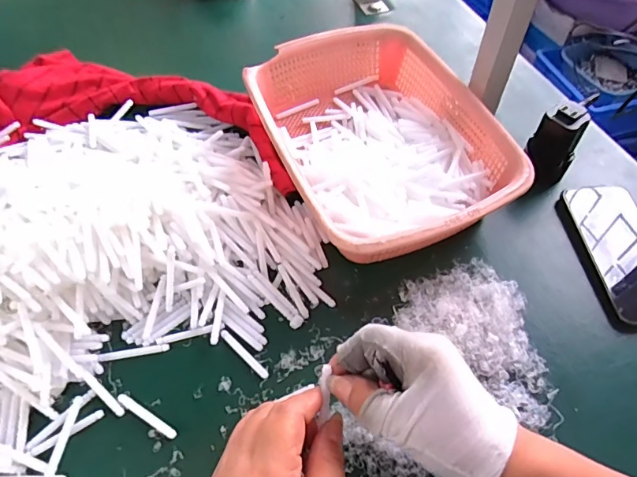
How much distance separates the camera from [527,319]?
1.349 ft

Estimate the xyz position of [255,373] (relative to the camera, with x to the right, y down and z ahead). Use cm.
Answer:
(-5.3, 11.5, 39.7)

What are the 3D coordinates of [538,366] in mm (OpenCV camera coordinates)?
(190, 111, 388)

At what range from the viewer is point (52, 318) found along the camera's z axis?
0.404 meters

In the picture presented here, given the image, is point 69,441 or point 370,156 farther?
point 370,156

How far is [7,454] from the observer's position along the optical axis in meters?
0.363

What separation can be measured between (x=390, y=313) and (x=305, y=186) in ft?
0.463

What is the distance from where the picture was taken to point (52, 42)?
2.329 ft

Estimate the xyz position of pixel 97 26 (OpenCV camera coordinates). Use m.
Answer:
(-0.336, -0.325, 0.728)

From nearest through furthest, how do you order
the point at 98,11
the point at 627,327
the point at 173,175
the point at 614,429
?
the point at 614,429, the point at 627,327, the point at 173,175, the point at 98,11

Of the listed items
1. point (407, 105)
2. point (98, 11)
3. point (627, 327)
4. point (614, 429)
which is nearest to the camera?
point (614, 429)

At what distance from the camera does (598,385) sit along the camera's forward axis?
1.249 ft

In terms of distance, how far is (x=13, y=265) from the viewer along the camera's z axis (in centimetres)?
40.2

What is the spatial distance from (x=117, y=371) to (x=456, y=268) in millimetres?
320

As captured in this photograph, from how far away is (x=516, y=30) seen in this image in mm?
450

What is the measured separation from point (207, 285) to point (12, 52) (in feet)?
1.730

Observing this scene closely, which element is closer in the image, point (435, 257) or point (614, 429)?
point (614, 429)

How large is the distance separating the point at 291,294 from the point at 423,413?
204mm

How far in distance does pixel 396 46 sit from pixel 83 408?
49.6 centimetres

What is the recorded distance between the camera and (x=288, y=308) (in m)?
0.428

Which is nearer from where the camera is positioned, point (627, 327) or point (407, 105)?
point (627, 327)

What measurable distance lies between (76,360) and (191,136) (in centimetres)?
27.4

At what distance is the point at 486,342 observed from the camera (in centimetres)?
38.9
